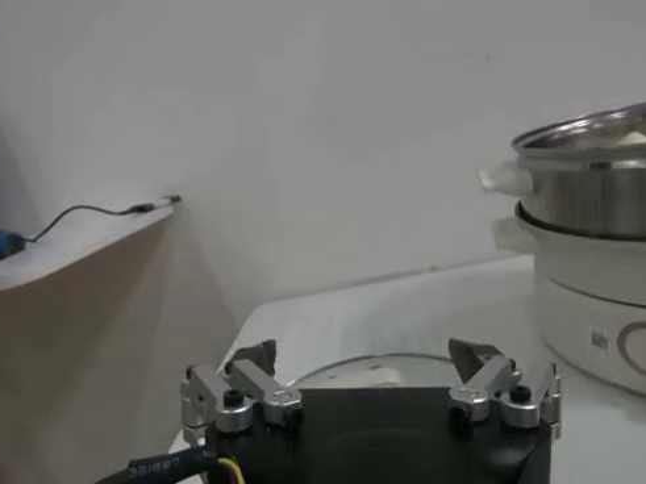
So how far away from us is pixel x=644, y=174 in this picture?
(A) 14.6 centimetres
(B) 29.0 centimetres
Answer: B
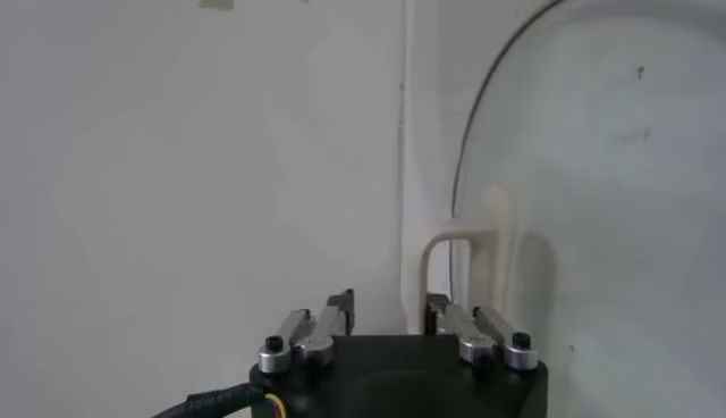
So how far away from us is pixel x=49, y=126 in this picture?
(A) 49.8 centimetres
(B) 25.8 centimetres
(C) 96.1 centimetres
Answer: A
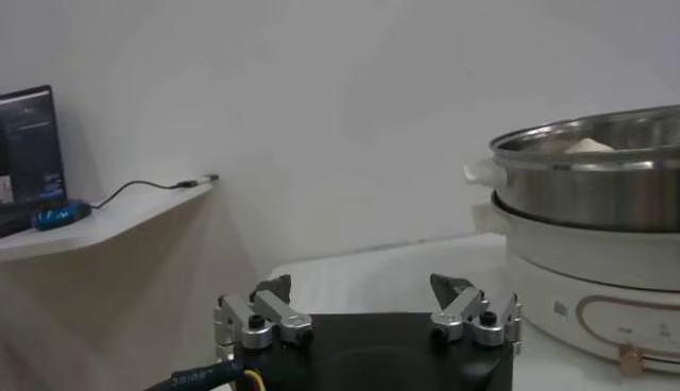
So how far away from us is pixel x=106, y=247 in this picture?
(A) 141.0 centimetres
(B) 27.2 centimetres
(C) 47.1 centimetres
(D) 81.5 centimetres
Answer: D
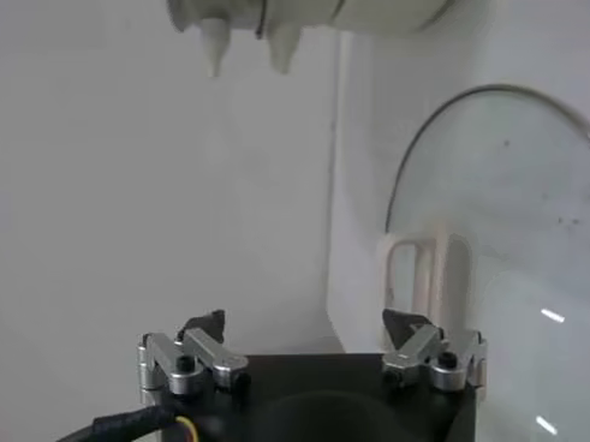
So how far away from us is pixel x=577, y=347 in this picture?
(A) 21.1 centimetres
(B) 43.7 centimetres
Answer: A
